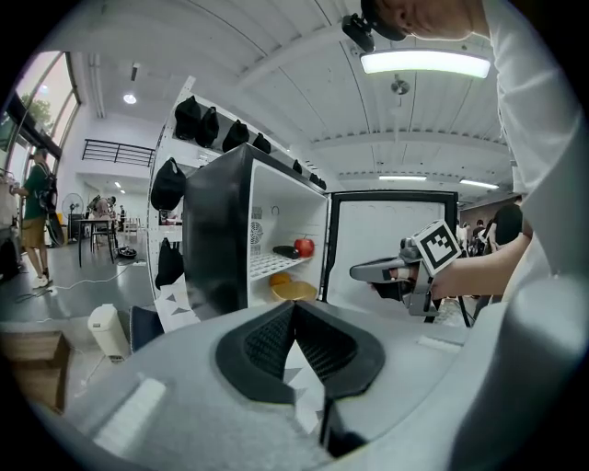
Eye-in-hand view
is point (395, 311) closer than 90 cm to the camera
yes
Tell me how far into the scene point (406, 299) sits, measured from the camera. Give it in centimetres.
~19.2 cm
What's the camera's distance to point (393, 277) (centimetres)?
~20.1 cm
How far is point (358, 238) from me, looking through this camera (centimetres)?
~45.4 cm
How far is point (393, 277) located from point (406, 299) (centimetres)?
~5.2 cm
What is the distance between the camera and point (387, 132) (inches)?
~75.7 in
